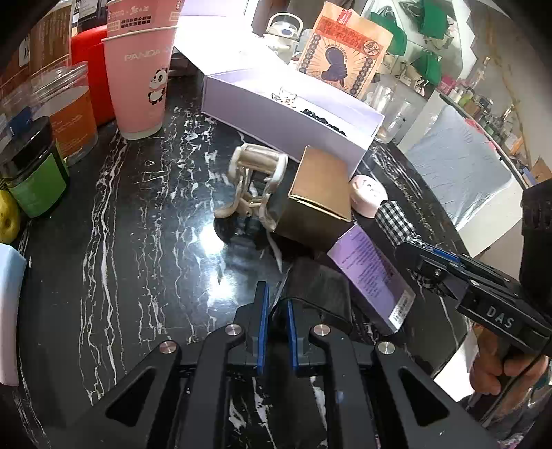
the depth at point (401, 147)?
1.518 m
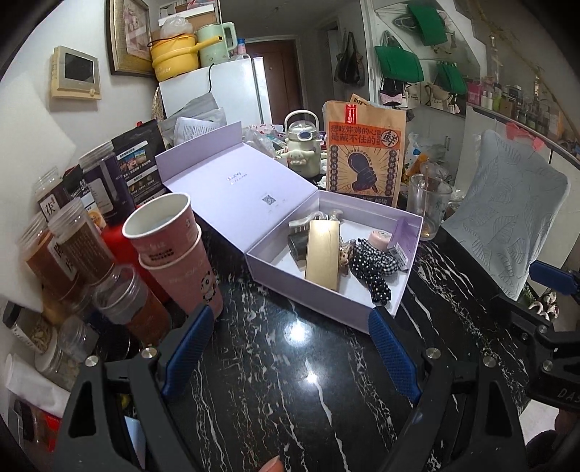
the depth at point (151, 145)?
0.325 m
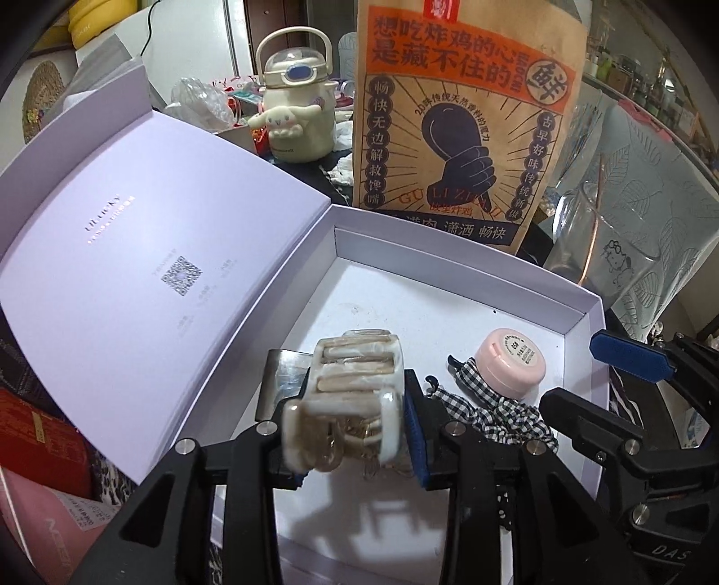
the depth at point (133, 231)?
0.126 m
